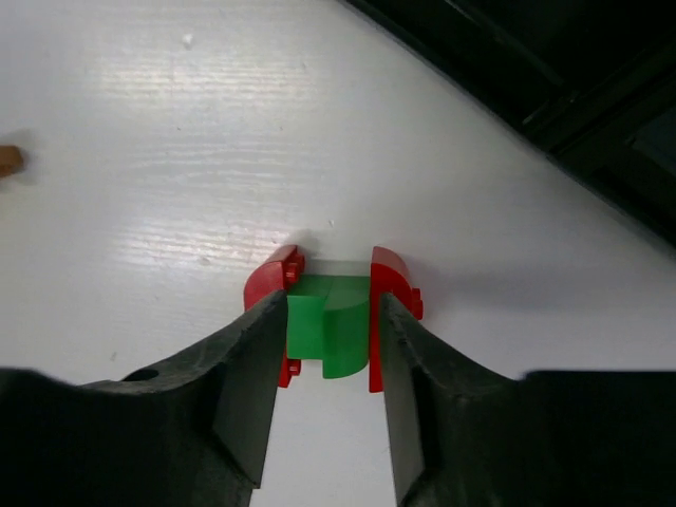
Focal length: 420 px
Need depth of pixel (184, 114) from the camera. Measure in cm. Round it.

~20 cm.

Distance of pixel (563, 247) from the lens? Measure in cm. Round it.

~20 cm.

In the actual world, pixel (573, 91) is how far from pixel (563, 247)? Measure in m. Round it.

~0.08 m.

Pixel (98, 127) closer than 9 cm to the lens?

No.

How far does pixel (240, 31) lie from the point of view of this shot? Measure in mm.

~189 mm.

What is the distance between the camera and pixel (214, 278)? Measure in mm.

~221 mm.

